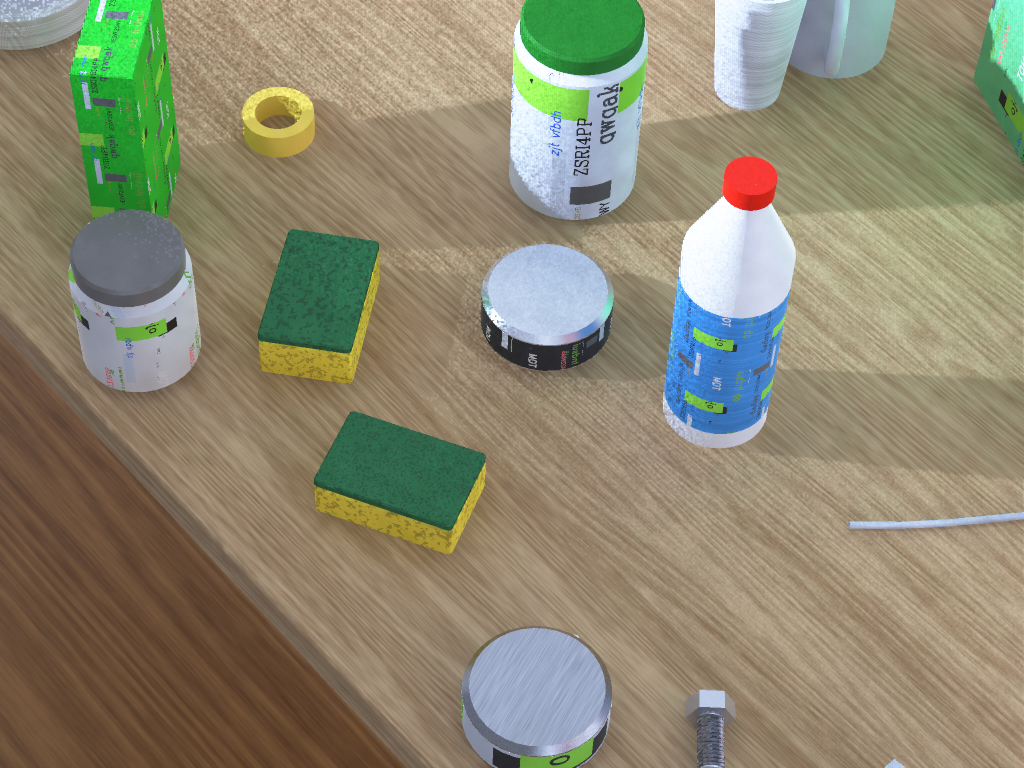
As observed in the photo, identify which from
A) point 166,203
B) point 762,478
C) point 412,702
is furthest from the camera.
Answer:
point 166,203

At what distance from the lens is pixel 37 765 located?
2.268 meters

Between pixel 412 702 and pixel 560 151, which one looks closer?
pixel 412 702

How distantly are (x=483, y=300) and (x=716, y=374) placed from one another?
0.172 meters

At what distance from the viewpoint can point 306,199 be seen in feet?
5.241

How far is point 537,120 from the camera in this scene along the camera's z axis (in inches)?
59.98

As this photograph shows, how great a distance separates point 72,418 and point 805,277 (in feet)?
3.848

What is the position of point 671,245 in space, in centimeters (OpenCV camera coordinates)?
(10.7, -9.3, 158.1)

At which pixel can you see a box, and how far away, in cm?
[126, 107], 145.0 cm

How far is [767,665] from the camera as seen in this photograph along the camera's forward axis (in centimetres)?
138.0

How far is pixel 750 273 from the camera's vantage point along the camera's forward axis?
1.355 meters

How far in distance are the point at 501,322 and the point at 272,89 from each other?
0.887 feet

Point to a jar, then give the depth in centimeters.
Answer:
[577, 105], 150.0 centimeters

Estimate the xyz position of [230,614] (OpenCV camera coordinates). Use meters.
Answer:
(-0.284, 0.233, 2.379)

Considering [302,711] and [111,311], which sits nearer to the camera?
[111,311]

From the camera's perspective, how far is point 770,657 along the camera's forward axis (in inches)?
54.48

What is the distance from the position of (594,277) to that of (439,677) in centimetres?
29.6

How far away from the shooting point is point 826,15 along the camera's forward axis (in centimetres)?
163.9

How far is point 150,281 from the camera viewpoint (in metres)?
1.420
